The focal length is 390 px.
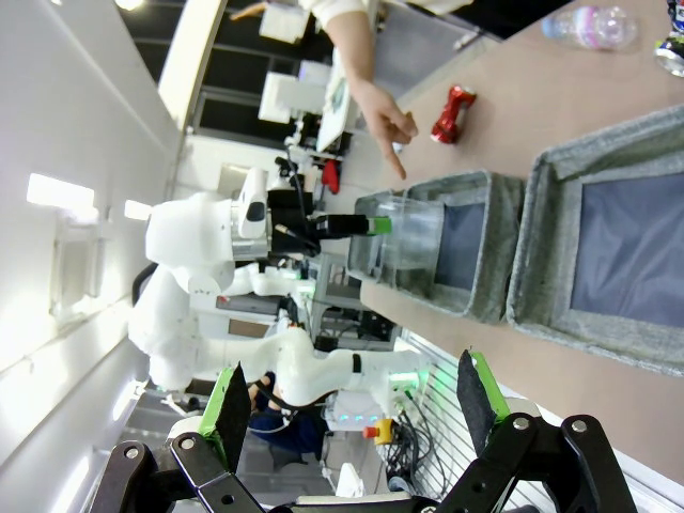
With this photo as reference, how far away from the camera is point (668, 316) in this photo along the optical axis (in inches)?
11.14

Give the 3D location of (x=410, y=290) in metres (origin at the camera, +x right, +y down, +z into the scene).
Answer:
(0.145, 0.044, 0.790)

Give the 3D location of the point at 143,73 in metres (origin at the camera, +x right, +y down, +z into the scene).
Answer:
(-2.264, -2.254, 3.727)

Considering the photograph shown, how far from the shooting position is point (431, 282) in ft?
2.57

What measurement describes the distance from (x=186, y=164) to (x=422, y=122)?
574.0cm

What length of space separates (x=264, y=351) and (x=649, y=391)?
34.11 inches

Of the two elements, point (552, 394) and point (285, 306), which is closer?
point (552, 394)

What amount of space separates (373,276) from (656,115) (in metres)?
0.88

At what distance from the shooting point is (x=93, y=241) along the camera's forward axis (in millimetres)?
3118

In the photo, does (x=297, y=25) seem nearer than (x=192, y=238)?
No

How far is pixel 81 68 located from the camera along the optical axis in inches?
89.10

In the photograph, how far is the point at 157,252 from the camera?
493 millimetres

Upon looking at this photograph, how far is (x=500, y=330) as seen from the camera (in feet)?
1.83

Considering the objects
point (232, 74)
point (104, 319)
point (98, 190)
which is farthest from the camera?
point (232, 74)

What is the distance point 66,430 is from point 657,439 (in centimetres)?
366.1

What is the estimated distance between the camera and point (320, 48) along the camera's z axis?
4.92m

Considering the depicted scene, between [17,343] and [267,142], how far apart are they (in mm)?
4656

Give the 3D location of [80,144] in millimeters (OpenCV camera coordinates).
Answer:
(-2104, -1003, 2574)

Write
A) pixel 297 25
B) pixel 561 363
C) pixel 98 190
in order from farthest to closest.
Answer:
1. pixel 297 25
2. pixel 98 190
3. pixel 561 363

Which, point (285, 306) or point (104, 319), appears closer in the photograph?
point (285, 306)

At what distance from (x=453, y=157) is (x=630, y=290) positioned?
50.6 centimetres

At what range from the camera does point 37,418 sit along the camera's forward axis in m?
1.98

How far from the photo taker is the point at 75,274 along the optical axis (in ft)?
9.07
